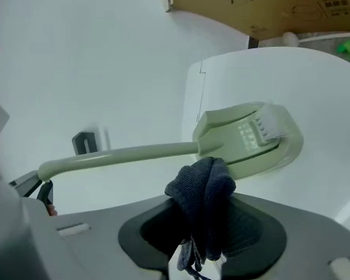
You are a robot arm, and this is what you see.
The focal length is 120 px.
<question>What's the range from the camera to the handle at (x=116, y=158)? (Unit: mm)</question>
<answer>roughly 113mm</answer>
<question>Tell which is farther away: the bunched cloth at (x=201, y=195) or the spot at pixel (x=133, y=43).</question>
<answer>the spot at pixel (x=133, y=43)</answer>
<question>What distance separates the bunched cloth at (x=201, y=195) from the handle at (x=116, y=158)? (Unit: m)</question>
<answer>roughly 0.085m</answer>
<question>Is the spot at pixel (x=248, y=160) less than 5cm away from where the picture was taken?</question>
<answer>no</answer>
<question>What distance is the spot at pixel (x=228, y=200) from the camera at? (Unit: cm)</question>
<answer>roughly 8.0cm</answer>
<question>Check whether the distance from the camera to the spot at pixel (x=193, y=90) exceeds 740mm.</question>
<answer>no</answer>
